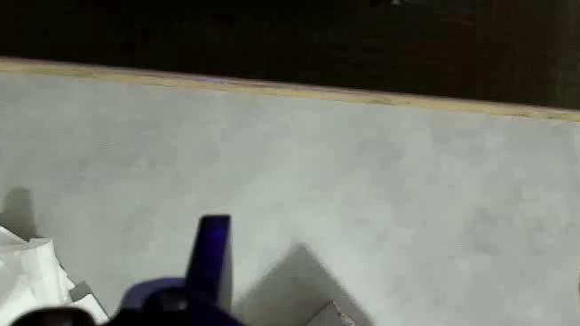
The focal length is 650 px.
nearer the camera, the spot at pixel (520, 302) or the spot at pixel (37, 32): The spot at pixel (520, 302)
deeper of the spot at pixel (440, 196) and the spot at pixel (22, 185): The spot at pixel (440, 196)
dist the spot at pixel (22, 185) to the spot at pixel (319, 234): 28 centimetres
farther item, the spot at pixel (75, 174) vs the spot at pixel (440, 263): The spot at pixel (440, 263)
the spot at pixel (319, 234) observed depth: 65 centimetres
